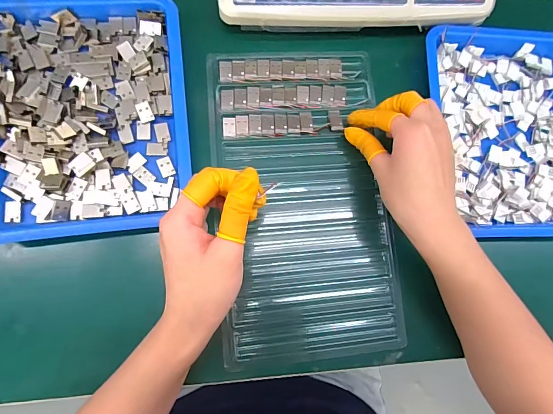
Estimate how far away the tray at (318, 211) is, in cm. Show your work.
Edges: (288, 52), (316, 360)
Actual size: about 29.9 cm
Size in pixels = sqrt((316 - 288)^2 + (360 - 52)^2) = 309 px
Focal length: about 360 px
Depth = focal length * actual size / size in pixels = 360 * 29.9 / 309 = 34.8 cm
